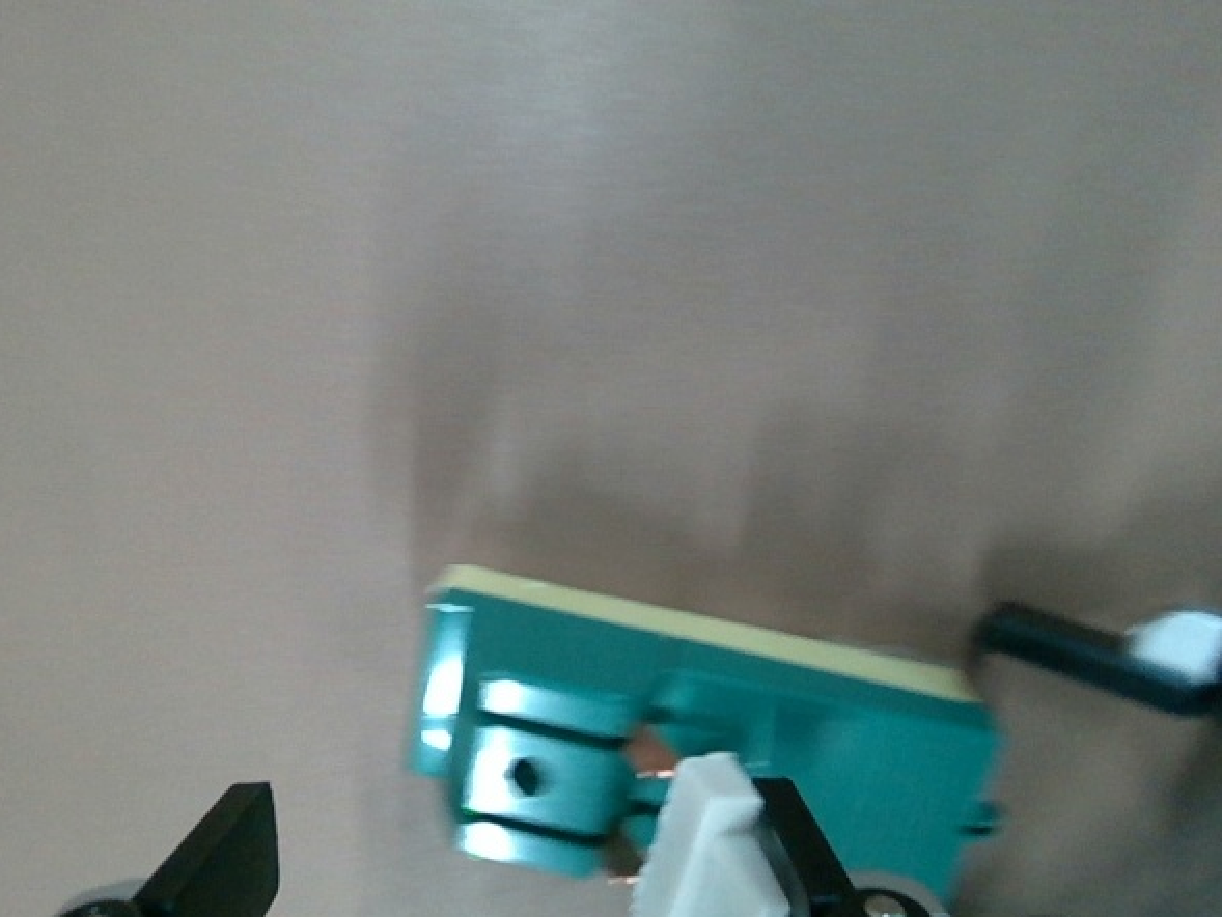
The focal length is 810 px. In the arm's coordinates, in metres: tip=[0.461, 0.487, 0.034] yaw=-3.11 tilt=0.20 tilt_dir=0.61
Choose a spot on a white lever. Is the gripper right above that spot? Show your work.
White lever: at (702, 882)
Spot straight below the gripper: (512, 793)
Gap right in the image ~ 0.038 m
Gap up in the image ~ 0.001 m
Image right, in the arm's axes = (cos(yaw), sin(yaw)) = (cos(-3.11), sin(-3.11)) = (-1.000, -0.032)
Image up, in the arm's axes = (-sin(yaw), cos(yaw)) = (0.032, -1.000)
Move = gap right * image right + gap up * image up = 0.038 * (-1.000, -0.032) + 0.001 * (0.032, -1.000) = (-0.038, -0.002) m
New position = tip + move = (0.461, 0.487) + (-0.038, -0.002) = (0.423, 0.485) m
Length of the move = sqrt((-0.038)**2 + (-0.002)**2) = 0.038 m
Lined up (within 0.02 m)? 0.038 >= 0.02, so no
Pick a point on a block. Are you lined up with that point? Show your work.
Block: at (727, 716)
Spot straight below the gripper: (512, 793)
Gap right in the image ~ 0.043 m
Gap up in the image ~ 0.019 m
Image right, in the arm's axes = (cos(yaw), sin(yaw)) = (cos(-3.11), sin(-3.11)) = (-1.000, -0.032)
Image up, in the arm's axes = (-sin(yaw), cos(yaw)) = (0.032, -1.000)
Move = gap right * image right + gap up * image up = 0.043 * (-1.000, -0.032) + 0.019 * (0.032, -1.000) = (-0.042, -0.020) m
New position = tip + move = (0.461, 0.487) + (-0.042, -0.020) = (0.419, 0.467) m
Length of the move = sqrt((-0.042)**2 + (-0.020)**2) = 0.047 m
Lined up (within 0.02 m)? 0.047 >= 0.02, so no
